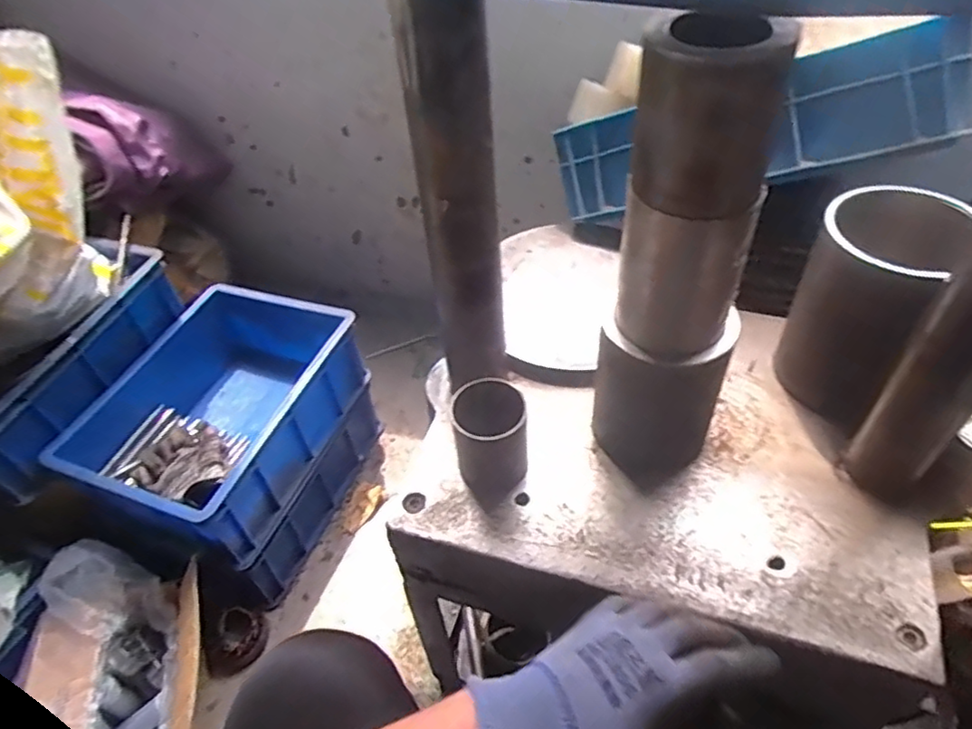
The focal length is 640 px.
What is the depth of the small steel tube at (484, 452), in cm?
60.1
